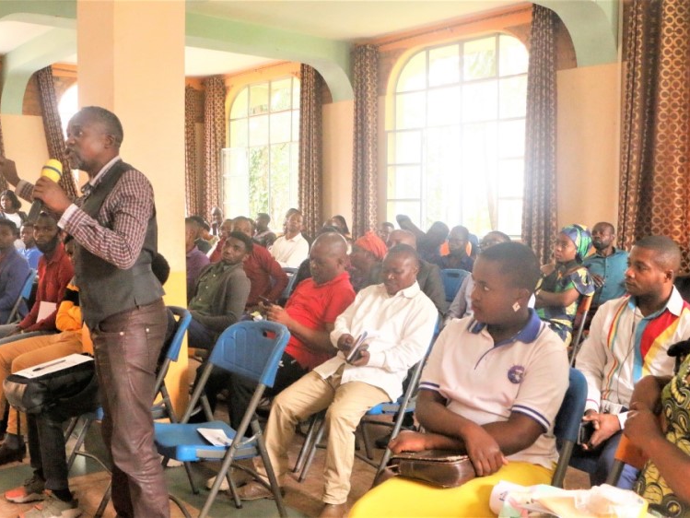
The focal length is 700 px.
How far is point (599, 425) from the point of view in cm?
222

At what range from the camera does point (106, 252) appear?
7.32ft

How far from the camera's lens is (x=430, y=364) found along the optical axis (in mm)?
2194

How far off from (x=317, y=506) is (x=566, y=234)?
8.58ft

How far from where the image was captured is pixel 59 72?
11006 millimetres

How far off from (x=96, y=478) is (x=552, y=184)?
5.62m

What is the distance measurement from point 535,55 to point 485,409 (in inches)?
244

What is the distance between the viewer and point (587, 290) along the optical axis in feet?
14.2

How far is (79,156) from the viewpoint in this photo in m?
2.43

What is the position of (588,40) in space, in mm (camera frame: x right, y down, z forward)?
(2360, -2130, 6952)

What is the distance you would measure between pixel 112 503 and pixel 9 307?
2701mm

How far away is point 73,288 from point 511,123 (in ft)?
19.7

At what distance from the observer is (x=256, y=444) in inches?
114

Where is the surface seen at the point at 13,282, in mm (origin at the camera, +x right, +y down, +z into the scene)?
(-2462, 175, 5031)

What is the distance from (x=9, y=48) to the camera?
9.73m

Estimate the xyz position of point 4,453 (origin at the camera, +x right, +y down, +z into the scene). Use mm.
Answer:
(-1771, 1009, 3518)

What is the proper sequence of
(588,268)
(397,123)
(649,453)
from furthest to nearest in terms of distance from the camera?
(397,123)
(588,268)
(649,453)

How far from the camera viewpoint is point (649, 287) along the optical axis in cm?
267

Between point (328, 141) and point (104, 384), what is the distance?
7.91 m

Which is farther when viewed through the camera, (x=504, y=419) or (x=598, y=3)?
(x=598, y=3)

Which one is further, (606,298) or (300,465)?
(606,298)

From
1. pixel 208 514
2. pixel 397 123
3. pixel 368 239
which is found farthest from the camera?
pixel 397 123
